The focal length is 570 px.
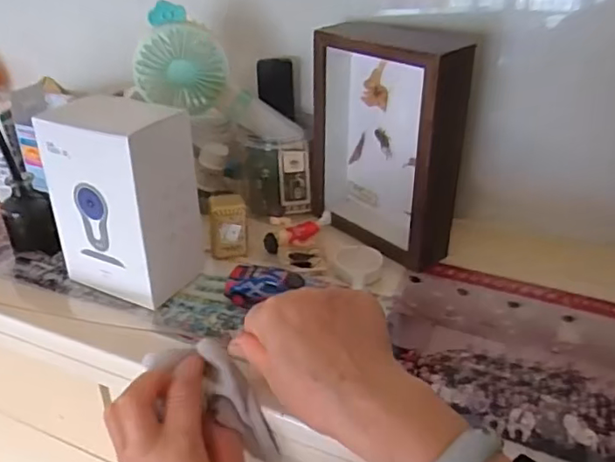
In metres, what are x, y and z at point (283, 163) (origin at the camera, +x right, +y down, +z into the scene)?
(-0.024, -0.068, 0.572)

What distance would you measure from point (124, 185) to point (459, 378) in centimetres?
27.6

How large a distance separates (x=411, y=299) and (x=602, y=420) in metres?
0.160

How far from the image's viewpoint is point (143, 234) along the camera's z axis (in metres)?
0.430

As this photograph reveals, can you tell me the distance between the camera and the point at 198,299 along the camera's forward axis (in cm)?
48.4

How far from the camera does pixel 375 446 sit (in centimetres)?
28.6

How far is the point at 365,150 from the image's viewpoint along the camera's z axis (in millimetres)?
564

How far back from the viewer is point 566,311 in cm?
46.6

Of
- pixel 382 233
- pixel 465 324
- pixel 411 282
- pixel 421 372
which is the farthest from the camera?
pixel 382 233

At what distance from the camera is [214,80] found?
544 millimetres

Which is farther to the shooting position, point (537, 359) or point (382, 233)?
point (382, 233)

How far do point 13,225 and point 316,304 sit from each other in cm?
36.1

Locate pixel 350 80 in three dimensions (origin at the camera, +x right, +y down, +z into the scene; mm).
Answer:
(41, -145, 553)

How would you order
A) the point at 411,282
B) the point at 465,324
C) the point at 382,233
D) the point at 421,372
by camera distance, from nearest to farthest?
the point at 421,372 → the point at 465,324 → the point at 411,282 → the point at 382,233

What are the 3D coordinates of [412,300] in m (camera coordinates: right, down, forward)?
(0.087, 0.058, 0.478)

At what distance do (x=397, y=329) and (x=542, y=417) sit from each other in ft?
0.388

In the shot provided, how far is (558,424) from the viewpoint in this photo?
36.8cm

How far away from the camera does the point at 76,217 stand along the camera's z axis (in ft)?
1.499

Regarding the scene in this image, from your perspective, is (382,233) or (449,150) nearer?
(449,150)

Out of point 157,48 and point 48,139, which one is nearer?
point 48,139

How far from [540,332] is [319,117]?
272 millimetres

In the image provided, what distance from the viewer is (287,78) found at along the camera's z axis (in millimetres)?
590

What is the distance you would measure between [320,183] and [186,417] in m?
0.301
